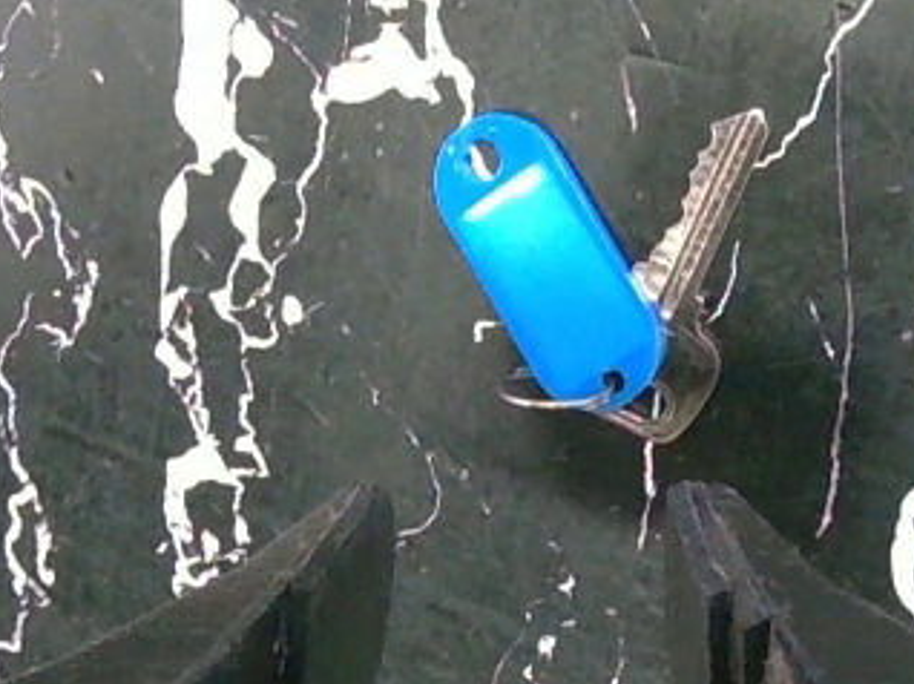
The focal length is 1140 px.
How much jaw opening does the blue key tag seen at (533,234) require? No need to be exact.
approximately 22 mm
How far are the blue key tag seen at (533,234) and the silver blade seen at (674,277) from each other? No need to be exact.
approximately 22 mm
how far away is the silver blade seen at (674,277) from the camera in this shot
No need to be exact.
approximately 169 mm
